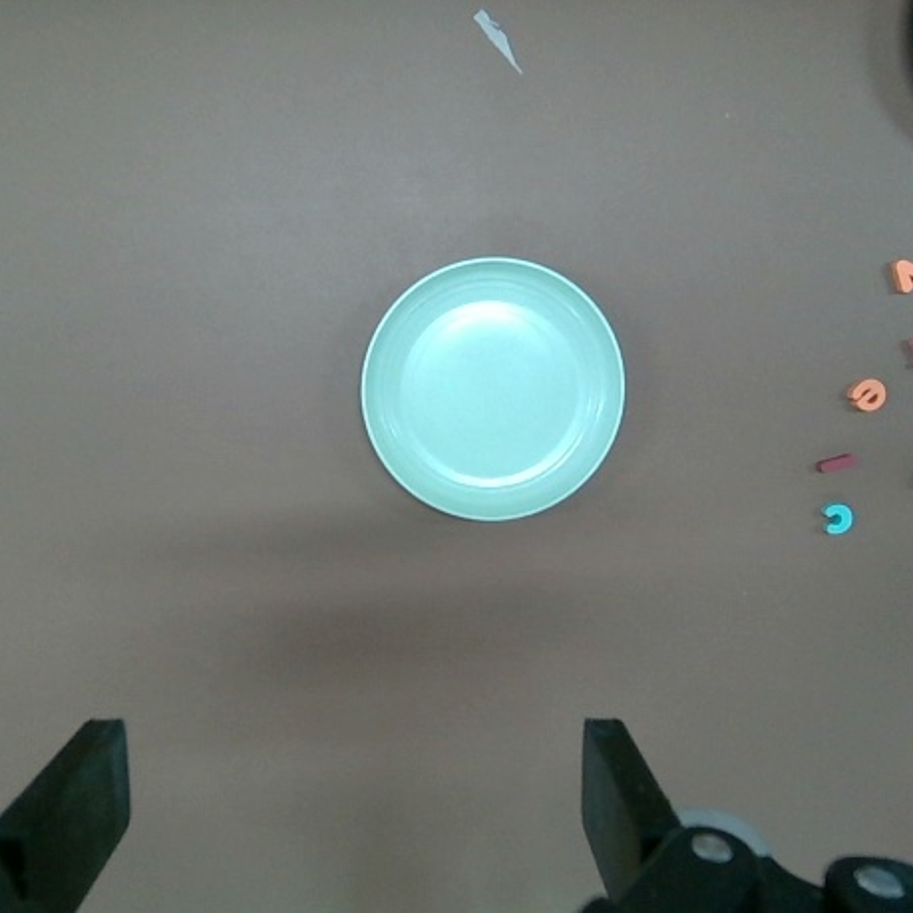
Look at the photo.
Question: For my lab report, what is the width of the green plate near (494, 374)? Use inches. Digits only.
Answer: 7.7

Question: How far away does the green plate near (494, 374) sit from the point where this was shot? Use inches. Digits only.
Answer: 23.3

